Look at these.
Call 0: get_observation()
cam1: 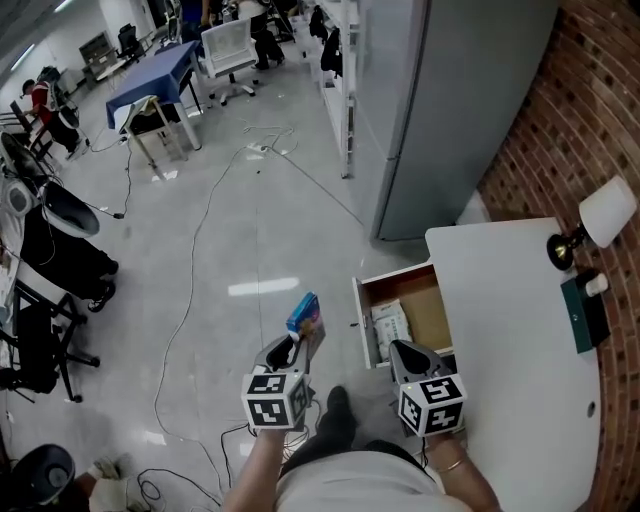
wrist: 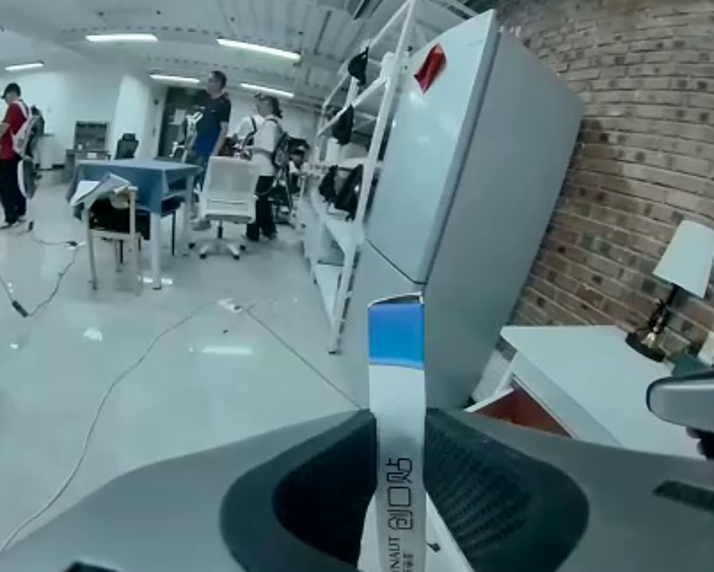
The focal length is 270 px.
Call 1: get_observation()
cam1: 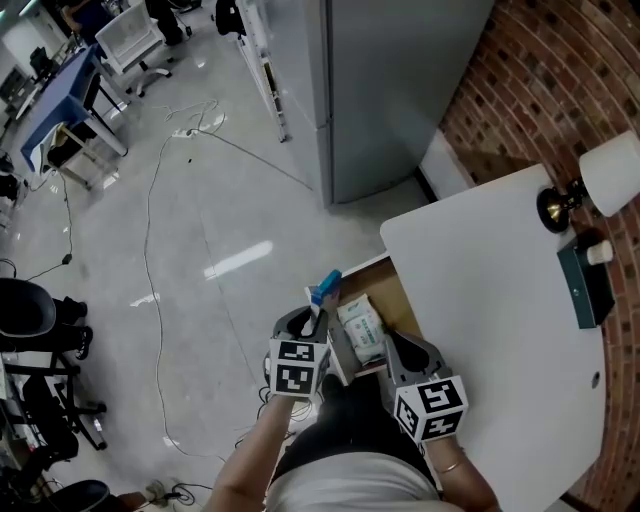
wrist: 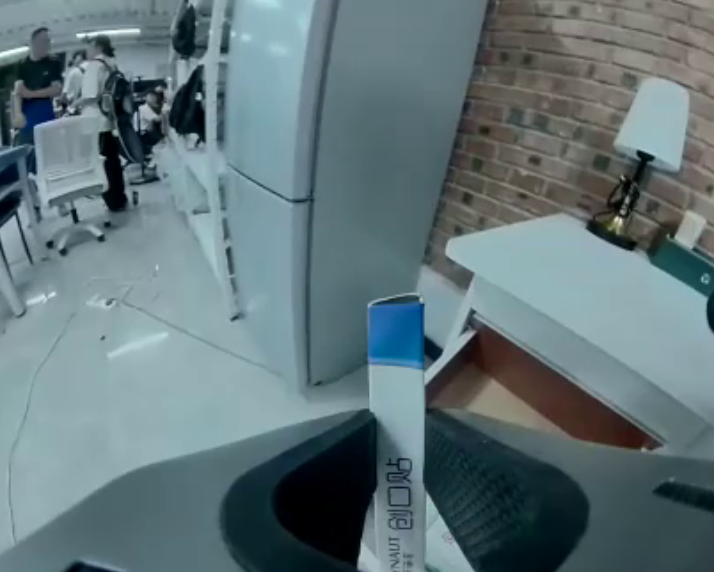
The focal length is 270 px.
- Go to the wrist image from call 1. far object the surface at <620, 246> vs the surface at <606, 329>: The surface at <620, 246>.
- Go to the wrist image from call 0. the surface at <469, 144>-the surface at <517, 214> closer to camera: The surface at <469, 144>.
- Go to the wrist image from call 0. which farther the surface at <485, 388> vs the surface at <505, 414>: The surface at <485, 388>.
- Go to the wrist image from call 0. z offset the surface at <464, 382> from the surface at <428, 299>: 0.51 m.
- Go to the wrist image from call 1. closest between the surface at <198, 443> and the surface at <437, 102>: The surface at <437, 102>.
